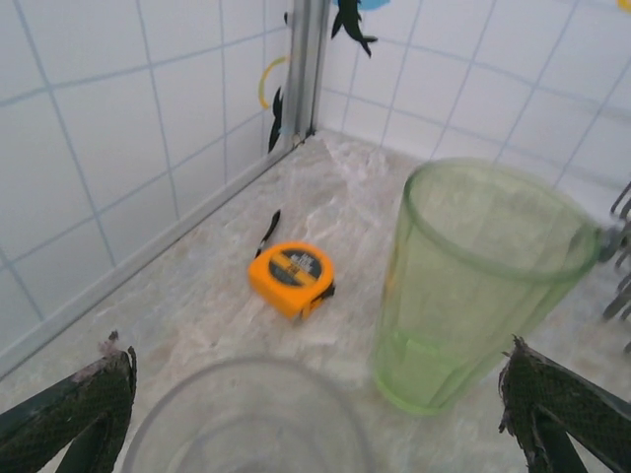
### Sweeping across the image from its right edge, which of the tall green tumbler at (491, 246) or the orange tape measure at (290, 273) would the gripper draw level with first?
the tall green tumbler

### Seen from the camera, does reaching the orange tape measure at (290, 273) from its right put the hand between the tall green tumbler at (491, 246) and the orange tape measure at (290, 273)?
yes

